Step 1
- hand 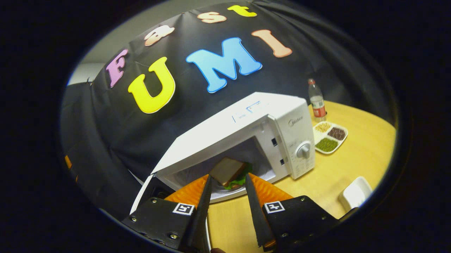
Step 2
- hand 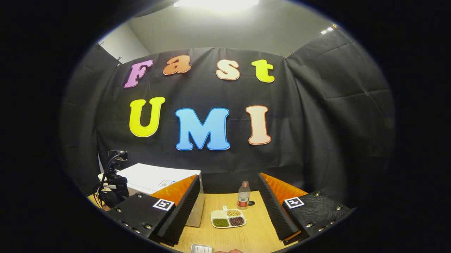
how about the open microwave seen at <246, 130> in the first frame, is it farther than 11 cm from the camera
yes

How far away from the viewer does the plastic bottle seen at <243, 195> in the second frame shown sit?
46.5 cm

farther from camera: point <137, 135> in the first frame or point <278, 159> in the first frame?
point <137, 135> in the first frame

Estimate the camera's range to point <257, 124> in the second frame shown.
75.8 cm

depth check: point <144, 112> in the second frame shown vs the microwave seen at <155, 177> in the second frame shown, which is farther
point <144, 112> in the second frame shown

